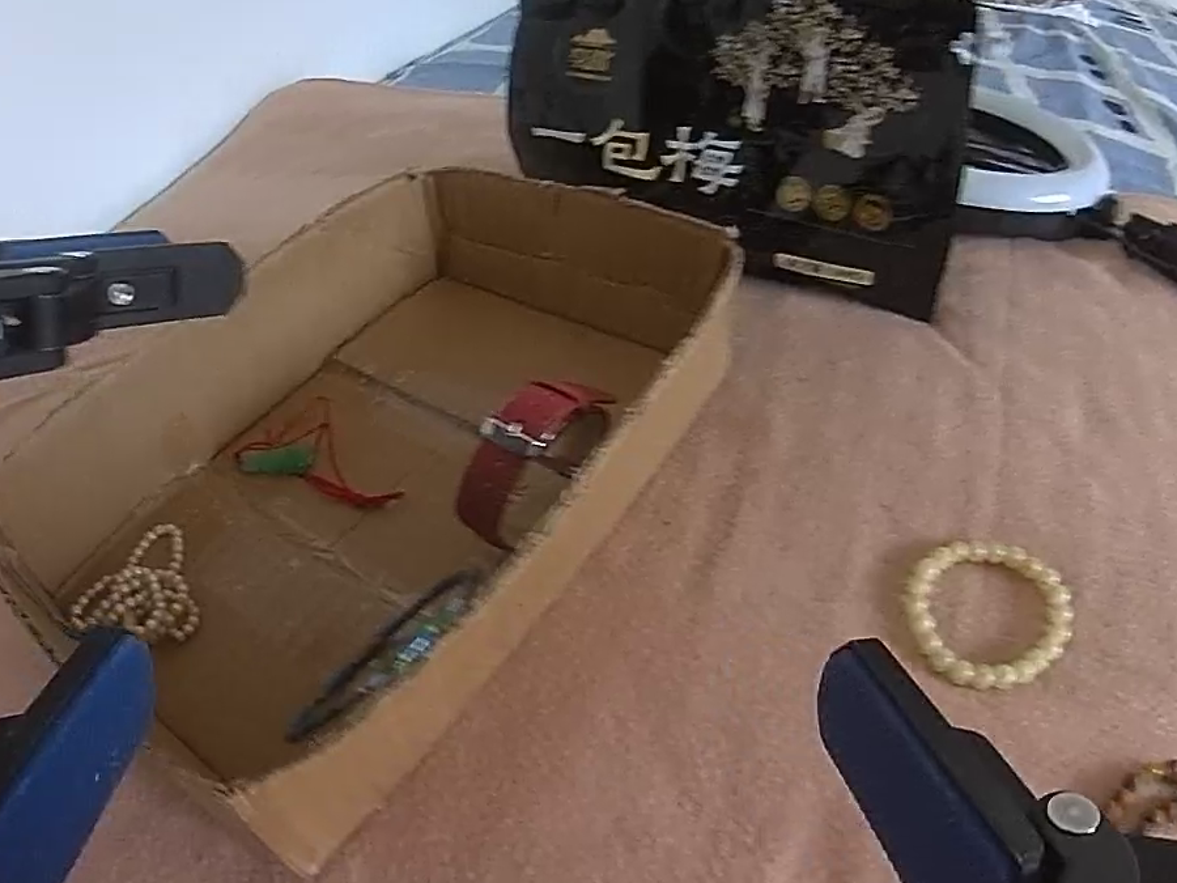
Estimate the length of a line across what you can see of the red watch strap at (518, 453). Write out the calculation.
True span ≈ 5.3 cm
Edge pixels: (467, 525), (569, 382)
Span in the image = √((569 − 467)² + (525 − 382)²) = 176 px
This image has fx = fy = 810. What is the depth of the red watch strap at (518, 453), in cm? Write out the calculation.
Distance from the camera = focal length × true span / span in the image = 810 × 5.3 / 176 = 24.4 cm
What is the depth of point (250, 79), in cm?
61.5
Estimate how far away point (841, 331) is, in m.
0.337
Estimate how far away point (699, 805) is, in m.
0.194
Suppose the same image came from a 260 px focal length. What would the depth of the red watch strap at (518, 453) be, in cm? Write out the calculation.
Distance from the camera = focal length × true span / span in the image = 260 × 5.3 / 176 = 7.8 cm
